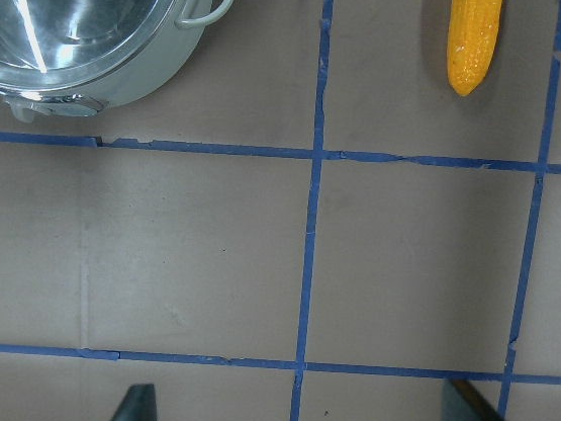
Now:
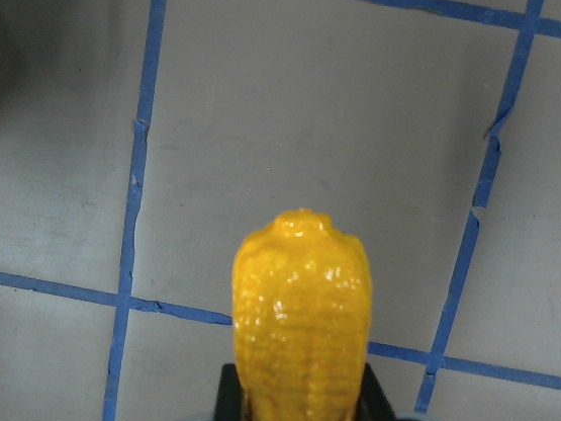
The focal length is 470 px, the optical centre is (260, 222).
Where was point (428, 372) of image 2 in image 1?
[538, 177]
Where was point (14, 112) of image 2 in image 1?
[236, 24]
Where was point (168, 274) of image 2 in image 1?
[349, 129]
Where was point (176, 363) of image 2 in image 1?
[358, 197]
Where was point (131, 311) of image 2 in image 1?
[324, 161]
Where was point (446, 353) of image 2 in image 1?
[549, 161]
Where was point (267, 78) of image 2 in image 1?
out of view
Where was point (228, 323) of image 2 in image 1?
[394, 160]
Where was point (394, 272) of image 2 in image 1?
[508, 105]
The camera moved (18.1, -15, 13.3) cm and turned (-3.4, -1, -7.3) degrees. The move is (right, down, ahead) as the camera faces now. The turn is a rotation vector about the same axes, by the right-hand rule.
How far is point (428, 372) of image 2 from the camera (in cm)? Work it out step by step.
In image 1: (538, 177)
Lens distortion: small
Corrected for the turn = (538, 177) rotated by (3.4, 1, 7.3) degrees = (556, 185)
Parallax in y = 185 − 372 = -187 px
Pixels from centre = 185 − 222 = -37 px
Depth = (focal length × move down − pixels from centre × move ahead) / parallax = (470 × (-15) − (-37) × 13.3) / (-187) = (-7050 − (-492.1)) / (-187) = -6557.9 / (-187) = 35.1 cm
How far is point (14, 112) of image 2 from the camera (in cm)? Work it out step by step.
In image 1: (236, 24)
Lens distortion: small
Corrected for the turn = (236, 24) rotated by (3.4, 1, 7.3) degrees = (271, -11)
Parallax in x = 271 − 14 = 257 px
Pixels from centre = 271 − 260 = 11 px
Depth = (focal length × move right − pixels from centre × move ahead) / parallax = (470 × 18.1 − 11 × 13.3) / 257 = (8507 − 146.3) / 257 = 8360.7 / 257 = 32.5 cm
